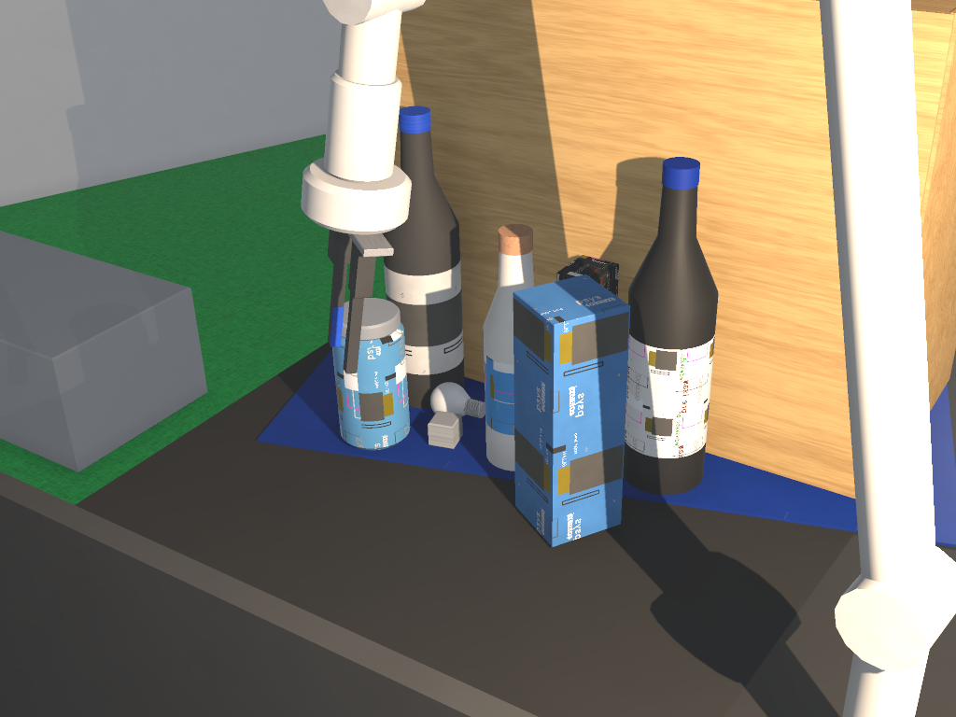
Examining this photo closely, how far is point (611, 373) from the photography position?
36.81 inches

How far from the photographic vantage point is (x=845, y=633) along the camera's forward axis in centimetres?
68.4

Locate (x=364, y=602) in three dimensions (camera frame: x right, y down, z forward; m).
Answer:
(-0.092, 0.197, 0.940)

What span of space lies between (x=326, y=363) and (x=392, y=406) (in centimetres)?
20.0

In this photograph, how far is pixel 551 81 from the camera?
1035 mm

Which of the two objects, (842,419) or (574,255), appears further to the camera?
(574,255)

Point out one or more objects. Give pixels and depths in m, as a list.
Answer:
- bottle [670,345]: 0.979 m
- box [569,406]: 0.930 m

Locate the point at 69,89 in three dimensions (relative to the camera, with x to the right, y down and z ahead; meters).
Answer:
(-1.381, -0.911, 3.937)

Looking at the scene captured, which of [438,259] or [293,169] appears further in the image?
[293,169]

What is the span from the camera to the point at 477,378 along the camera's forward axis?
1.240 meters

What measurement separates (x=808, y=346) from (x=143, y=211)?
3.246 metres

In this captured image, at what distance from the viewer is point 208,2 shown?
161.06 inches

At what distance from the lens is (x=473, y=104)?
109.2 centimetres

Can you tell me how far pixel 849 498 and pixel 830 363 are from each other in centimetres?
13.2

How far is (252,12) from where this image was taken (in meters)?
4.197

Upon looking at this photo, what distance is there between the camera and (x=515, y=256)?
100.2 centimetres

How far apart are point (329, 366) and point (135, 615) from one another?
1.607 ft

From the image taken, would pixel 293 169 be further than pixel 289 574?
Yes
